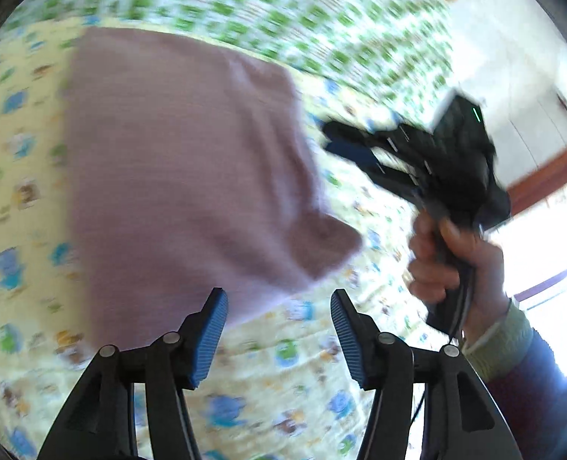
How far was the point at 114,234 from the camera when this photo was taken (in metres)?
0.119

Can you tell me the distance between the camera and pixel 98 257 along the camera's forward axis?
0.109m

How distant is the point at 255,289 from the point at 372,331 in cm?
11.1

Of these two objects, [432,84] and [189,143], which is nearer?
[189,143]

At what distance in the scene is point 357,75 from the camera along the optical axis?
356 mm

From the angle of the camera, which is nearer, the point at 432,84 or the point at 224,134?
the point at 224,134

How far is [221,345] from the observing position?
15.0 cm

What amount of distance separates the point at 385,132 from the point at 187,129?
162 millimetres

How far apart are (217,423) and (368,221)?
0.297 metres

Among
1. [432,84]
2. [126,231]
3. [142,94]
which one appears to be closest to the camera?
[126,231]

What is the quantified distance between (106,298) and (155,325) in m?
0.036

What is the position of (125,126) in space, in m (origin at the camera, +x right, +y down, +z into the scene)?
(-0.119, -0.079, 0.133)

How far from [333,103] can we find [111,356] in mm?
434

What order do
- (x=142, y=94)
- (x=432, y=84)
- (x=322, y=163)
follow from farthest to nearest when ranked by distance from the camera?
(x=432, y=84), (x=322, y=163), (x=142, y=94)

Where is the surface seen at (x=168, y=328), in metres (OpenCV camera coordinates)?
(-0.073, 0.062, 0.125)

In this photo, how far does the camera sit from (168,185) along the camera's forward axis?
0.148m

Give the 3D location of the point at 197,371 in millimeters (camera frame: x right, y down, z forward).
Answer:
(-29, 47, 63)

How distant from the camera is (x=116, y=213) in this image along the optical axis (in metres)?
0.122

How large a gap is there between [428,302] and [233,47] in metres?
0.395

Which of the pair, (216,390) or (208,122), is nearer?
(216,390)

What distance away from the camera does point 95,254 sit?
108mm

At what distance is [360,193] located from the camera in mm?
321

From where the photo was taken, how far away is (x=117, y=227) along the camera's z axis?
0.396ft
